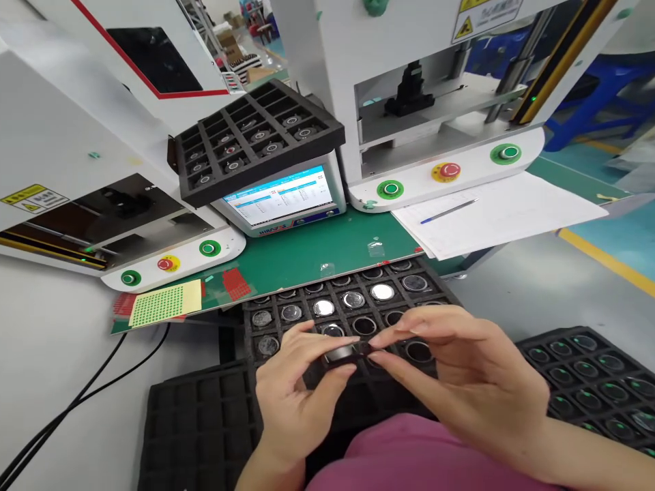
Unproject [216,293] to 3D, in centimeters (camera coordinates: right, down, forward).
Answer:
(-28.4, 16.1, 50.9)

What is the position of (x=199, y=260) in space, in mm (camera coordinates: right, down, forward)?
(-342, 53, 527)

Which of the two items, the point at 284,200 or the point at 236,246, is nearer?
the point at 284,200

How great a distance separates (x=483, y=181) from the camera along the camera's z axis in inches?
22.05

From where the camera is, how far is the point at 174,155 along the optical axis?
1.480ft

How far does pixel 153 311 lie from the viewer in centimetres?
50.6

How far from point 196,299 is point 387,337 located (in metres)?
0.516

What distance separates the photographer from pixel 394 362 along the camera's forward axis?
16.1cm

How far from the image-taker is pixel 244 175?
359 mm

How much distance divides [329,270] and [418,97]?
51.9 centimetres

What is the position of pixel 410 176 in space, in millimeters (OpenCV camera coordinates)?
(181, -210, 542)

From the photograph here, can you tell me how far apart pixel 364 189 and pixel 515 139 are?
12.61 inches

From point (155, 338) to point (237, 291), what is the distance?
0.459 metres

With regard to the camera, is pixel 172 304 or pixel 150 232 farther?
pixel 150 232

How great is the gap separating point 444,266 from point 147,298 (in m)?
1.073

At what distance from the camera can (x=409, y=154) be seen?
1.817 feet

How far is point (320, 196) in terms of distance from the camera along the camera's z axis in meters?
0.504

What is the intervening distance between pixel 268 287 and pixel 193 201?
29.7cm

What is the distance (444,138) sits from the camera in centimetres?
57.1

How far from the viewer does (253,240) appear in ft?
1.968
